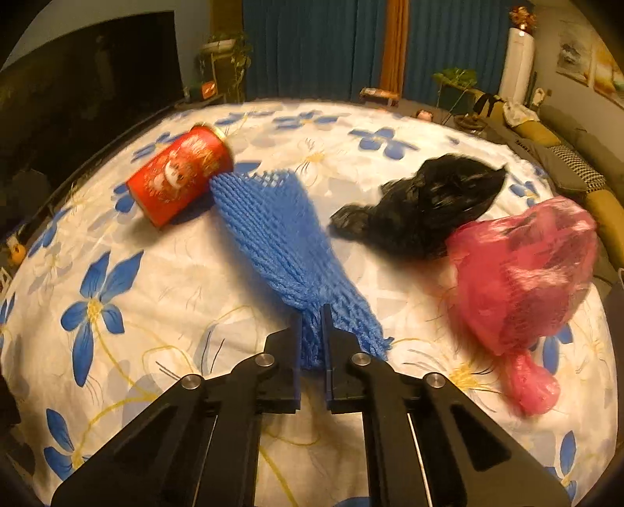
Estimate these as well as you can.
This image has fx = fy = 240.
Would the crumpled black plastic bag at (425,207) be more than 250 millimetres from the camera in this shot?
No

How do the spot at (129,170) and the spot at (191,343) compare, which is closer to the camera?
The spot at (191,343), by the look of it.

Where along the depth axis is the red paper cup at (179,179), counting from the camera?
149 millimetres.

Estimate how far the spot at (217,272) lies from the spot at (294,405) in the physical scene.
They're about 101 millimetres apart.

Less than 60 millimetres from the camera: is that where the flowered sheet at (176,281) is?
No

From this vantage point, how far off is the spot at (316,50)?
About 2079 millimetres from the camera.

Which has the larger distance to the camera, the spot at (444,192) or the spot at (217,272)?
I'd go with the spot at (217,272).

